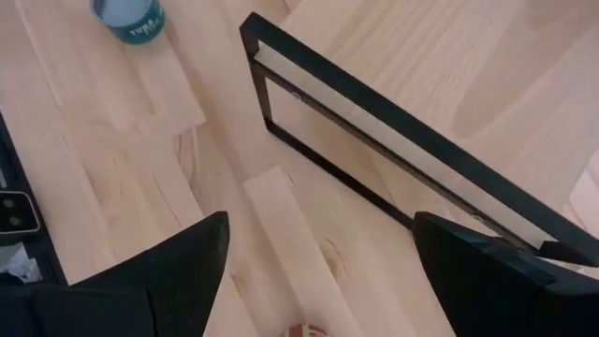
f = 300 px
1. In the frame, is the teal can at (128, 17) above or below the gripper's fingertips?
above
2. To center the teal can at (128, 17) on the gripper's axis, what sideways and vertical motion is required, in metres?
0.187 metres left and 0.095 metres up
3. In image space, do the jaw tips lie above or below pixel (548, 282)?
above
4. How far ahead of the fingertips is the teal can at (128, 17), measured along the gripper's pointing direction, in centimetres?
25.4 centimetres
